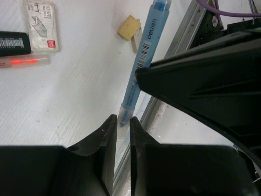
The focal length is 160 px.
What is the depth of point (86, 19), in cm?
22.2
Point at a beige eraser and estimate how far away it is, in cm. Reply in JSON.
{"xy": [129, 27], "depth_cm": 24.7}
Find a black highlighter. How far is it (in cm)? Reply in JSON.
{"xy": [12, 42], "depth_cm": 16.6}
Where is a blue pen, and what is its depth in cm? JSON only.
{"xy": [140, 61], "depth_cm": 10.5}
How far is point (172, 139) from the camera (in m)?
0.39
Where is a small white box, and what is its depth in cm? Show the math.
Pixel: (40, 24)
Opposite edges: (28, 27), (55, 24)
Size in the image = √((55 - 28)² + (27 - 24)²) = 27 px
Actual size ≈ 2.9 cm
Depth = focal length · actual size / size in the image = 160 · 2.9 / 27 = 17.2 cm
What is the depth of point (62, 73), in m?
0.21
